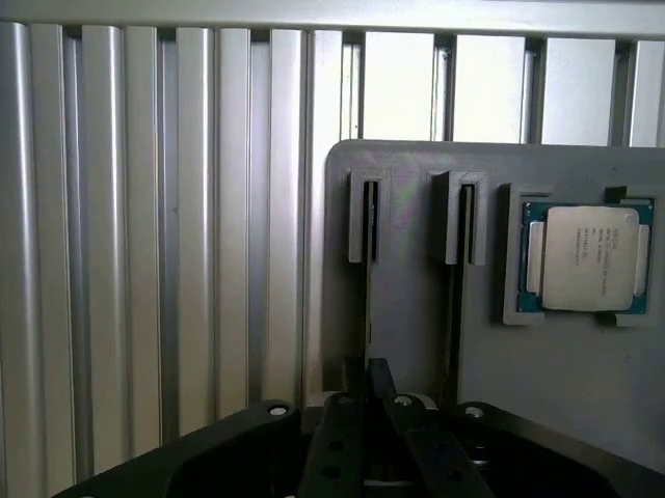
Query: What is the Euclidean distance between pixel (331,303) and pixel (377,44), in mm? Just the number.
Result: 114
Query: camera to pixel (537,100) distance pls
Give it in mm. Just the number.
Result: 180
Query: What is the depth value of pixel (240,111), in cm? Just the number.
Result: 17.8
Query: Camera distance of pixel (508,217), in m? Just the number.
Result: 0.163
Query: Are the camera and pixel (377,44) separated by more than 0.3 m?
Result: no
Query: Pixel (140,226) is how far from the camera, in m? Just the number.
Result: 0.181
